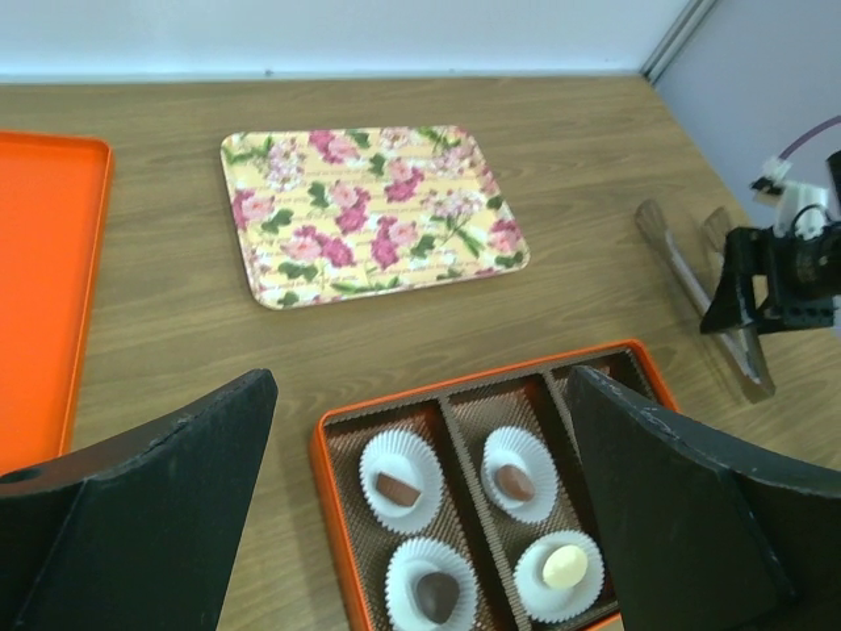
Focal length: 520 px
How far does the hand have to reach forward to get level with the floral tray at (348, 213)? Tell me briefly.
Roughly 34.7 centimetres ahead of the tips.
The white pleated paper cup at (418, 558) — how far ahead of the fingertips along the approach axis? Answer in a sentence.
It's 2.3 centimetres.
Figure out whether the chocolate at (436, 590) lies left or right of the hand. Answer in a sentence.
It's right for the chocolate at (436, 590).
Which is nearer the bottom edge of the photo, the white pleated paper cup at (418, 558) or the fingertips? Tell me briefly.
The white pleated paper cup at (418, 558) is closer to the bottom edge than the fingertips.
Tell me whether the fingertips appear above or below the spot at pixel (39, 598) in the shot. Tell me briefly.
The fingertips appear above the spot at pixel (39, 598) in the shot.
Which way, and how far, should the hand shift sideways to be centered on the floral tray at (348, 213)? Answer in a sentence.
It's 7.7 centimetres to the left.
